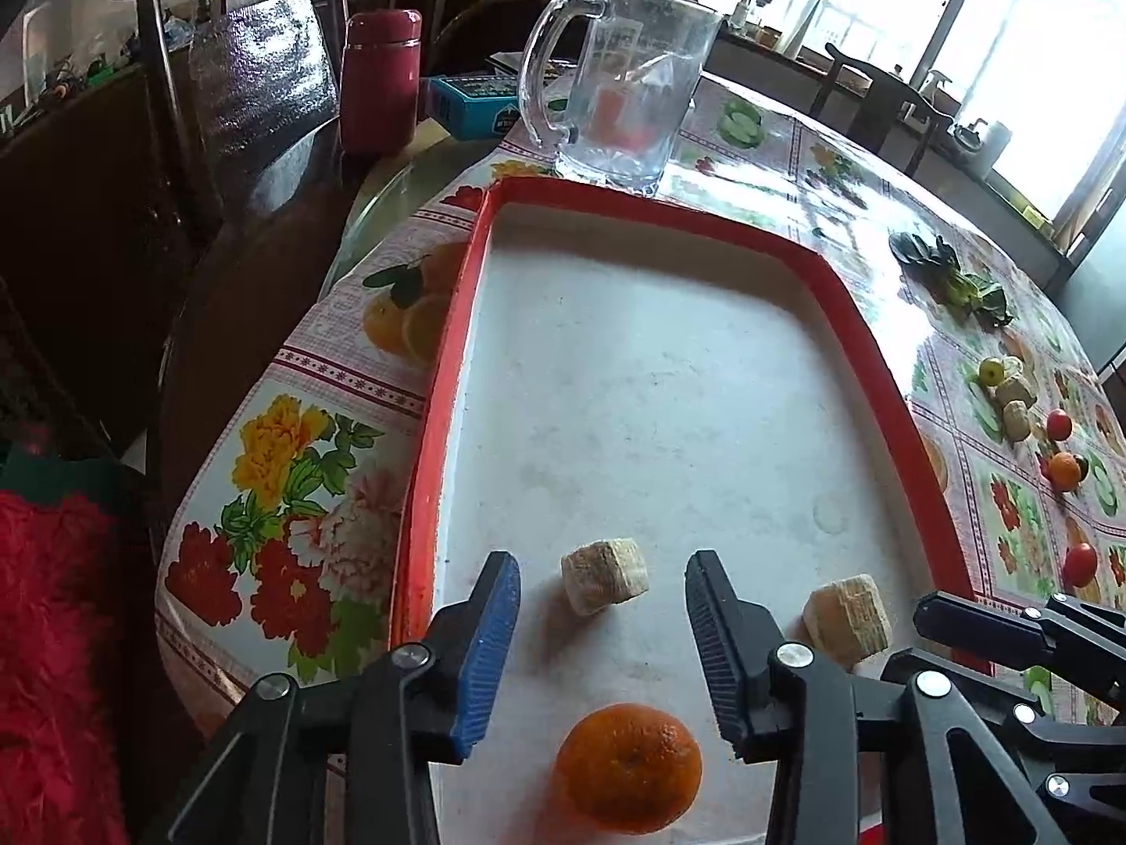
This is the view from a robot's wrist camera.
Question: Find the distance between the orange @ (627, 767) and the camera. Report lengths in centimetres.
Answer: about 9cm

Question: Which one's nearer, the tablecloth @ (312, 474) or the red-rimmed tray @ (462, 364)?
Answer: the tablecloth

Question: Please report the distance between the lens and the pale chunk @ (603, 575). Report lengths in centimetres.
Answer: about 13cm

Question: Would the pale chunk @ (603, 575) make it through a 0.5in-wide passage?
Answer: no

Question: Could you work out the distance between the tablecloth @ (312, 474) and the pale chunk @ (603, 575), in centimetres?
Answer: about 11cm

